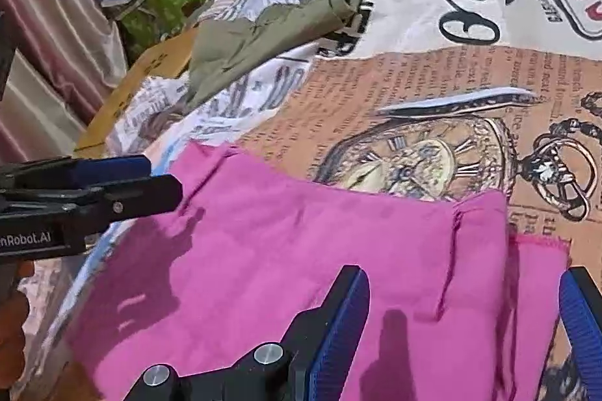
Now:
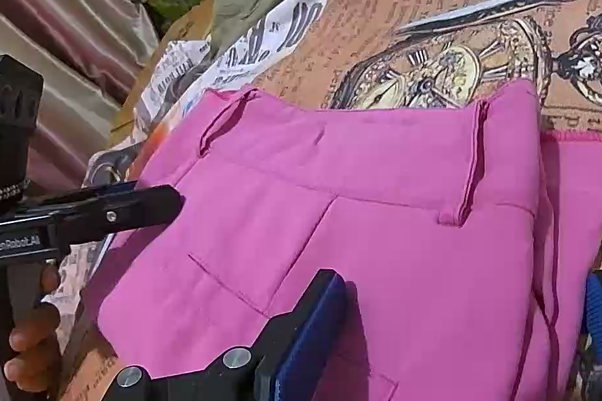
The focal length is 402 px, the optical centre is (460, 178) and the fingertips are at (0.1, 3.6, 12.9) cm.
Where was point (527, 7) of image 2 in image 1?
[497, 106]
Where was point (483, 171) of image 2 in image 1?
[458, 265]
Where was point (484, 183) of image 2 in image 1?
[459, 277]
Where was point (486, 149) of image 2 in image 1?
[464, 247]
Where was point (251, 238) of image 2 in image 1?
[244, 312]
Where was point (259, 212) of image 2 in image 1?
[251, 288]
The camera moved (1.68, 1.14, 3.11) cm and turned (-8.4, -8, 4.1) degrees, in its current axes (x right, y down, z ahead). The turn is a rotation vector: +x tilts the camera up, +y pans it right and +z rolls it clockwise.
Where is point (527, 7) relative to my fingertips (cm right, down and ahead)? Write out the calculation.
Match in image 1: (497, 106)
Lens distortion: too large to triangulate
Estimated depth: about 22.1 cm
Right of the camera: about 4.0 cm
Down from the camera: about -10.2 cm
From the fingertips = (right, down, depth) - fingertips = (4.0, -10.2, 22.1) - (0.1, 3.6, 12.9) = (3.9, -13.8, 9.2) cm
Would the fingertips close on that exact spot? no
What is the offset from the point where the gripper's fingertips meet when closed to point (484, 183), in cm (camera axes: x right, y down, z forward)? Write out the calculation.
Match in image 1: (459, 277)
Lens distortion: small
Without the rotation = (459, 277) rotated by (8.4, 8, -4.1) degrees = (520, 215)
Shift in x = 520 - 484 = 36 px
Pixels from centre = 520 - 460 = 60 px
Depth = (focal length * move right - pixels from centre * move ahead) / shift = (402 * 1.68 - 60 * 3.11) / 36 = (675.36 - 186.6) / 36 = 488.76 / 36 = 13.6 cm
Right of the camera = (x - centre x) * depth / focal length = (484 - 460) * 13.6 / 402 = 0.8 cm
Down from the camera = (y - centre y) * depth / focal length = (183 - 178) * 13.6 / 402 = 0.2 cm
From the fingertips = (right, down, depth) - fingertips = (0.8, 0.2, 13.6) - (0.1, 3.6, 12.9) = (0.7, -3.4, 0.7) cm
Would the fingertips close on that exact spot? no
